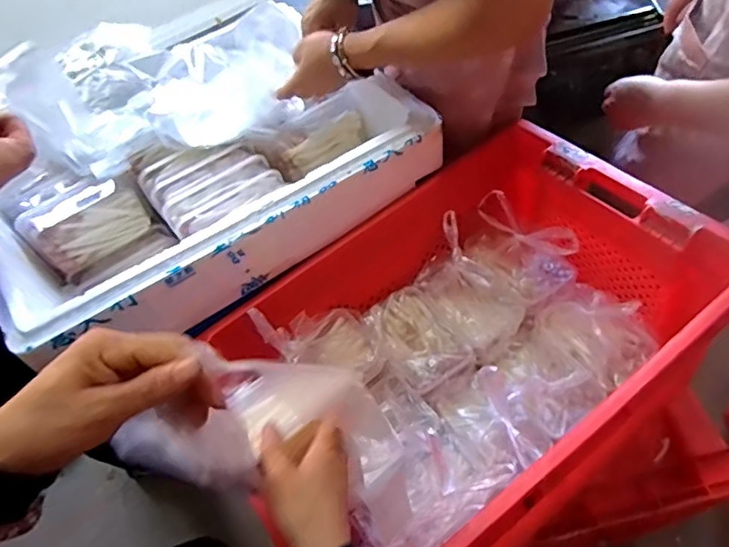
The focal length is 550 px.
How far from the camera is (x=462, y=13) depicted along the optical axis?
582 millimetres

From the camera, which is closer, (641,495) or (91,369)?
(91,369)

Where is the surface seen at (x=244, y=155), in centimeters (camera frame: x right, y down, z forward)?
(-17.8, -17.7, 84.9)

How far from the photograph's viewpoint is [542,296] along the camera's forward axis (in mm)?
837

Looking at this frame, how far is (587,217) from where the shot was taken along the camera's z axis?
797 millimetres

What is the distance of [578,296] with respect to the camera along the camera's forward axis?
85.8 cm

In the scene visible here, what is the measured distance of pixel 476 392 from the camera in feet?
2.65

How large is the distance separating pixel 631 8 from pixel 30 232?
1.60m

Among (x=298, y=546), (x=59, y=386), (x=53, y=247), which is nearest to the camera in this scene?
(x=59, y=386)

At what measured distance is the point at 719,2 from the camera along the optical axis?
30.61 inches

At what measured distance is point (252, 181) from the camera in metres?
0.81

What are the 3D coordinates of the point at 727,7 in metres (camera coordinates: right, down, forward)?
(0.516, -0.380, 0.749)

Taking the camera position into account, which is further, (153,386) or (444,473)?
(444,473)

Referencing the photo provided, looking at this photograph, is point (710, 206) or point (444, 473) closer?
point (444, 473)

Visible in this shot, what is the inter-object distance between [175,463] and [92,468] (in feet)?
3.57

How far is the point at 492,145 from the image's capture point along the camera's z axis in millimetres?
848

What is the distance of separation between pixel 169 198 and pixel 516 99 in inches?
20.59

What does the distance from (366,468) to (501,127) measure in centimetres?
58.3

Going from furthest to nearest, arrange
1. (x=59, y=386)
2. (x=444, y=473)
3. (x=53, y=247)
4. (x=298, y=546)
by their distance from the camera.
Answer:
(x=53, y=247) > (x=444, y=473) > (x=298, y=546) > (x=59, y=386)

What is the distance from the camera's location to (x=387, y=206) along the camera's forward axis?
2.648 feet

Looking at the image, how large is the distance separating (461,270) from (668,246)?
296 millimetres

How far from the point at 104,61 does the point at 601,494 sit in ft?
3.29

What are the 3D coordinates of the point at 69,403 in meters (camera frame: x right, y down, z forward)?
(-0.161, 0.072, 0.319)
